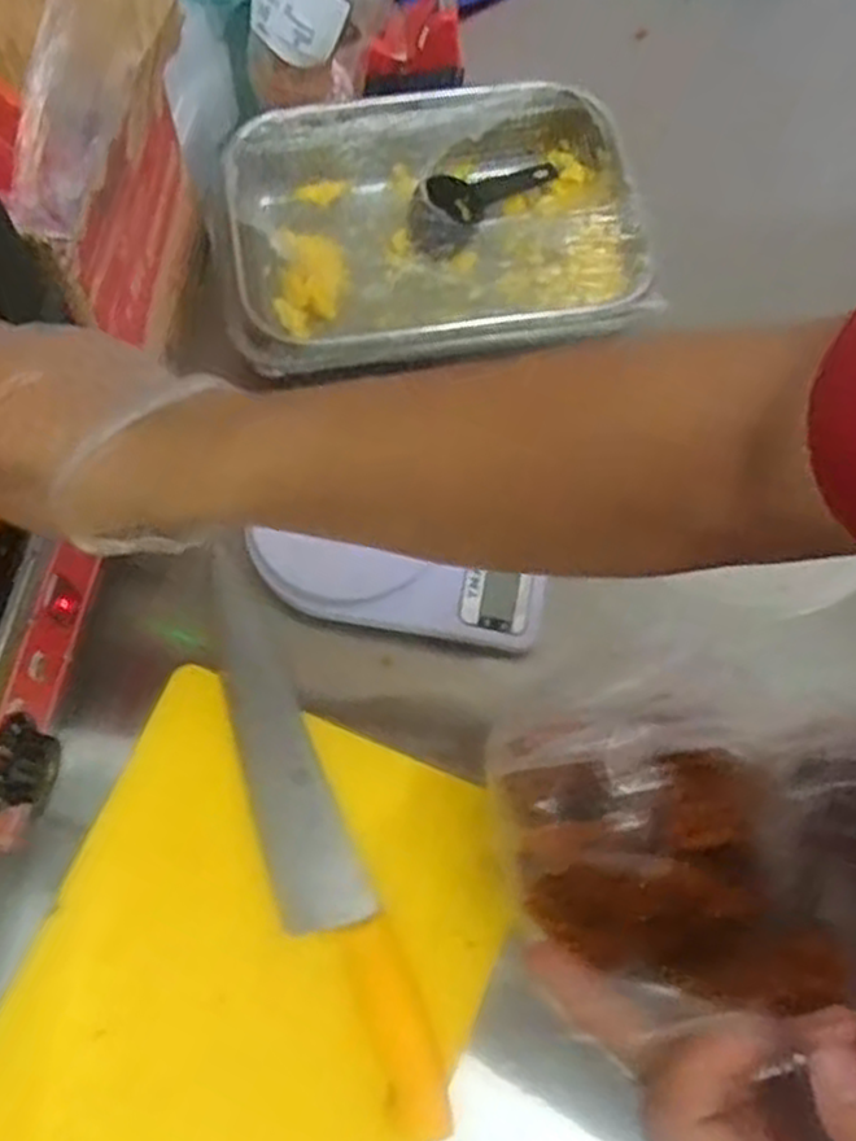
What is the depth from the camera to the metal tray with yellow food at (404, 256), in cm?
70.6
